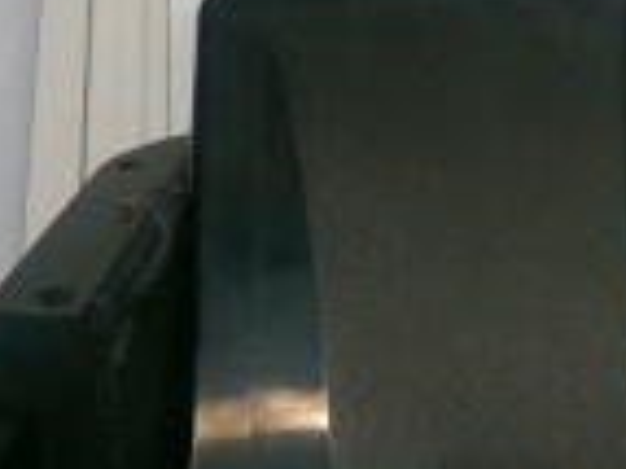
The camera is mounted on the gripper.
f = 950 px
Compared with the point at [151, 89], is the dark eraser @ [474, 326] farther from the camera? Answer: no
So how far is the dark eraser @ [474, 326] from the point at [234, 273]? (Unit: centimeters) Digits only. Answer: 2.1
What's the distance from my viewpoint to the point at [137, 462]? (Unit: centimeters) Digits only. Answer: 7.6
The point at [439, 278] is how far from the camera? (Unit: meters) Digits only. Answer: 0.080
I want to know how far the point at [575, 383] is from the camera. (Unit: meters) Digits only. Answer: 0.076
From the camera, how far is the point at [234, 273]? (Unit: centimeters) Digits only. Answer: 8.3
